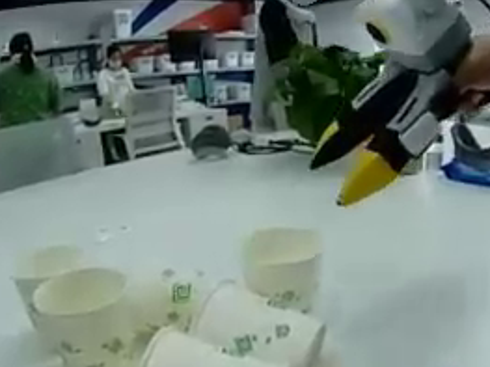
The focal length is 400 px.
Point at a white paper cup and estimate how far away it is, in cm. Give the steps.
Position in the image: (235, 319)
Edges: (205, 304), (316, 358)
Apparent size = √((316 - 205)² + (358 - 304)²) = 123 px
Actual size ≈ 8.9 cm
Depth = focal length · actual size / apparent size = 400 · 8.9 / 123 = 28.9 cm
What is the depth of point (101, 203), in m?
0.826
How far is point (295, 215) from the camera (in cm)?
63.4
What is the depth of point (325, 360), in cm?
30.2
